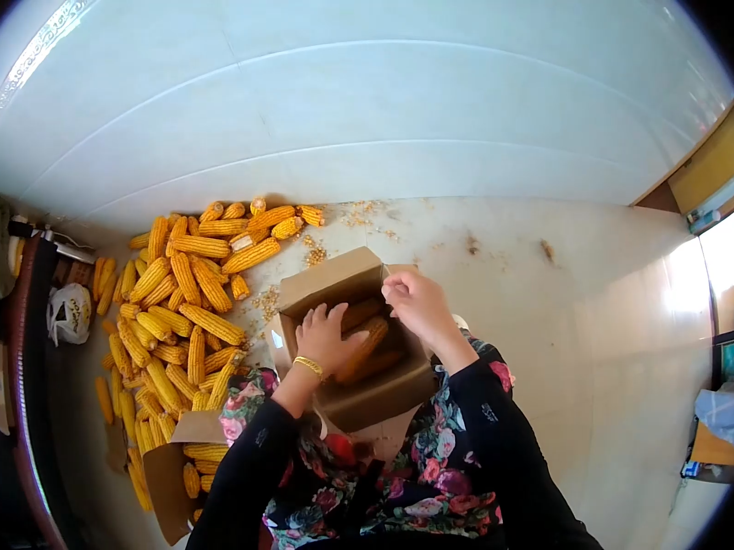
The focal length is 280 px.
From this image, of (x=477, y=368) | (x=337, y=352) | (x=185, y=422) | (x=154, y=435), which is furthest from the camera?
(x=154, y=435)

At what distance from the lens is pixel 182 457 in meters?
0.503

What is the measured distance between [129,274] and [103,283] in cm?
23.9

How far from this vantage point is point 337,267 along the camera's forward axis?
0.564 metres

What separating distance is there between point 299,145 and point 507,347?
848 mm

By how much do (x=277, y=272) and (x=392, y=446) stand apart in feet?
2.098

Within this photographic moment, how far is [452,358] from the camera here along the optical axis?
1.042 ft

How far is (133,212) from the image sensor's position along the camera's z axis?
740 mm

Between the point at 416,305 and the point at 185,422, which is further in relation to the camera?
the point at 185,422

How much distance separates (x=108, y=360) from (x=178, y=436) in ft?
1.998

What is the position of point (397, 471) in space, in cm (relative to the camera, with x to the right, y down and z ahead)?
(6.9, 40.0, 47.6)

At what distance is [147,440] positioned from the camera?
0.658 m

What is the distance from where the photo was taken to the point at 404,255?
2.965ft

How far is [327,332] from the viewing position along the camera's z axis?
0.402 metres

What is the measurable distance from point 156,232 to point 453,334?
0.958 meters

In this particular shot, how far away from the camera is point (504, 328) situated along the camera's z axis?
2.731 ft

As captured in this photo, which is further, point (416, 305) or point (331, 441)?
point (331, 441)

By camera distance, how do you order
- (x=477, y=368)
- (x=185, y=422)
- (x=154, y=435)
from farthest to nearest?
(x=154, y=435) > (x=185, y=422) > (x=477, y=368)

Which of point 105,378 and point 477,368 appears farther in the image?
point 105,378

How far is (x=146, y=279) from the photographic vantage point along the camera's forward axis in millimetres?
710

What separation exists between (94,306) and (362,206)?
128.3cm

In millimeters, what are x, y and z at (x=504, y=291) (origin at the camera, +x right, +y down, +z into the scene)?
(445, 49, 841)

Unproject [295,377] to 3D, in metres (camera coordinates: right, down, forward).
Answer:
(-0.090, 0.131, 0.337)
